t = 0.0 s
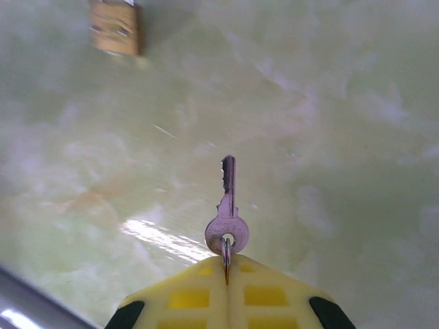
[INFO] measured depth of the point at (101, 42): 15 cm
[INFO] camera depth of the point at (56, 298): 17 cm
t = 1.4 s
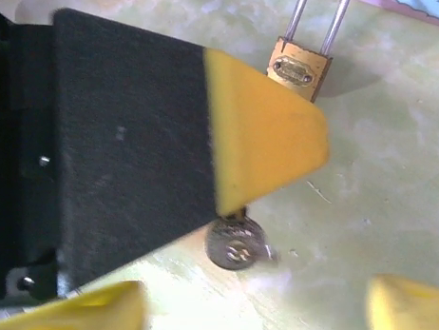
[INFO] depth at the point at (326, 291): 17 cm
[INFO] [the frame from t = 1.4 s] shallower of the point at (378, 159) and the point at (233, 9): the point at (378, 159)
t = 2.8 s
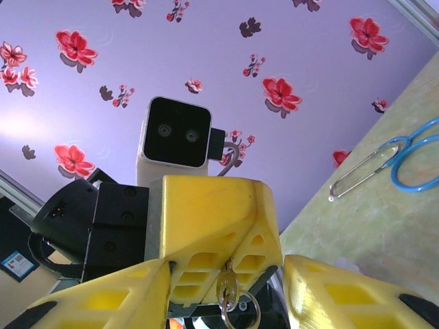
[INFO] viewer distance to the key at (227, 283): 10 cm
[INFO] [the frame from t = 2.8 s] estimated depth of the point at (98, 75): 69 cm
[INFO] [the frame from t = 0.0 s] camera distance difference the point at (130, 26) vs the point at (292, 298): 8 cm
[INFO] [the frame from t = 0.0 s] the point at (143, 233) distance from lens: 15 cm
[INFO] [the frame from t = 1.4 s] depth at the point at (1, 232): 8 cm
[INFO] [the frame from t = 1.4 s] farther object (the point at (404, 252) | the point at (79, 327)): the point at (404, 252)
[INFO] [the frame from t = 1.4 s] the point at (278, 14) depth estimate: 21 cm
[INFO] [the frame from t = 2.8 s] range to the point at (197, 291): 11 cm
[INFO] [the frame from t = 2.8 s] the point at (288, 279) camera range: 9 cm
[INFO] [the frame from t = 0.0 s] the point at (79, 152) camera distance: 17 cm
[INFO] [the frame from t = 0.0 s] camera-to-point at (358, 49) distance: 12 cm
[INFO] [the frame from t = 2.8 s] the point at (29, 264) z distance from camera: 72 cm
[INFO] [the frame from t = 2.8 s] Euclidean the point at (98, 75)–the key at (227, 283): 73 cm
